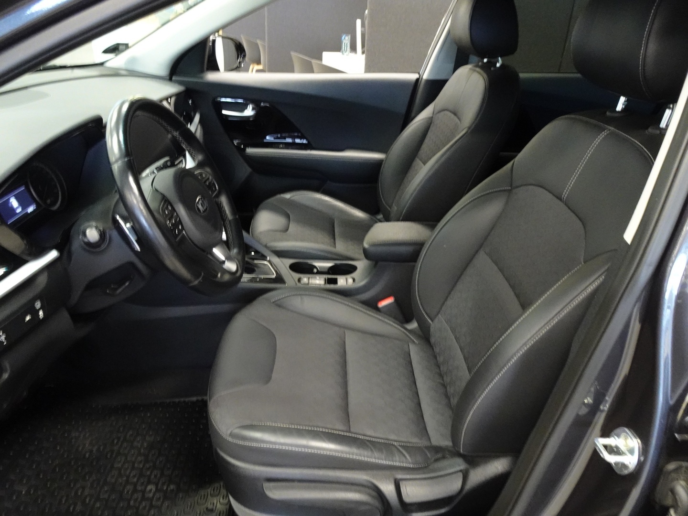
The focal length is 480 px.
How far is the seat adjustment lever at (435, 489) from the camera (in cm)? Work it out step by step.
Edges: (400, 492), (462, 483)
Actual size ≈ 11.0 cm
Size in the image = sqrt((462 - 400)^2 + (492 - 483)^2) = 63 px
Depth = focal length * actual size / size in the image = 480 * 11.0 / 63 = 83.8 cm
